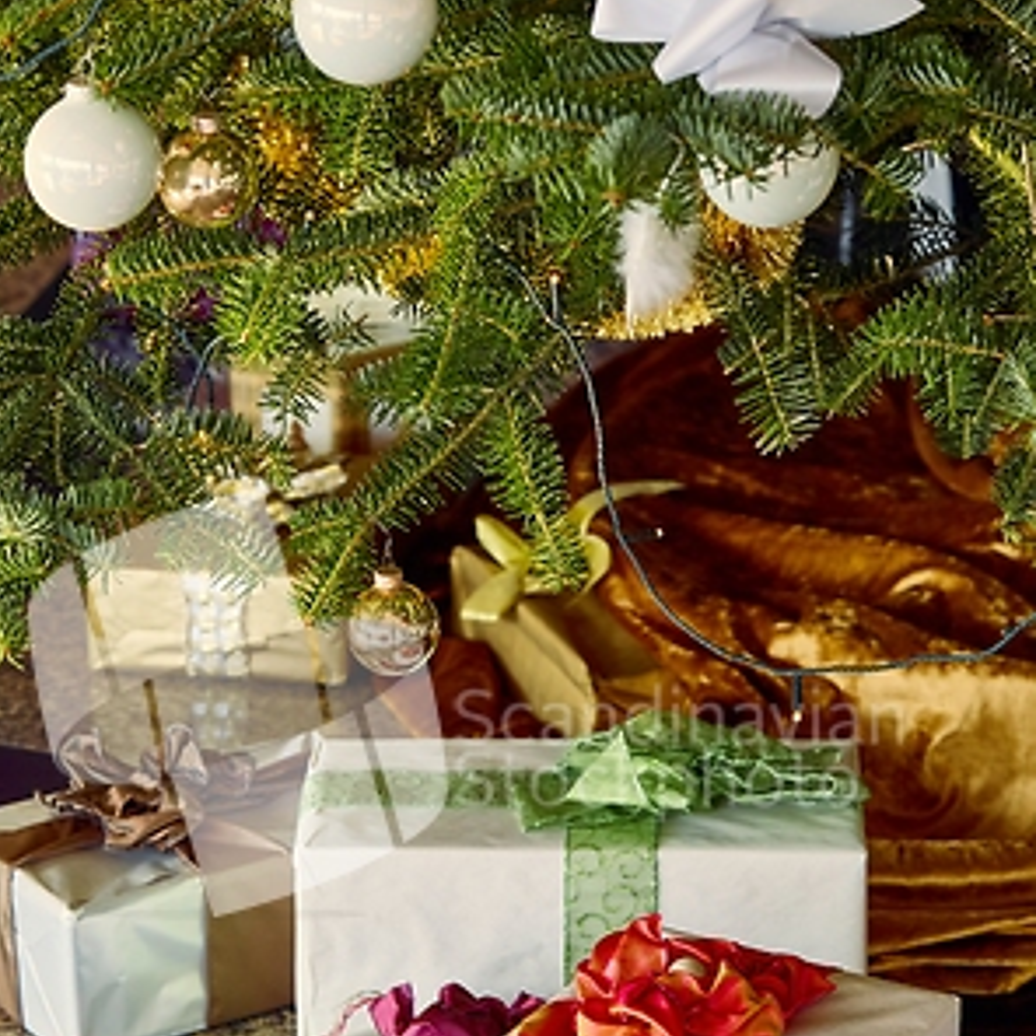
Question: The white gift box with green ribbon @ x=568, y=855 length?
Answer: 0.9 feet.

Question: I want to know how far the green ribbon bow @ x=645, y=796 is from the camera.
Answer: 6.1 feet.

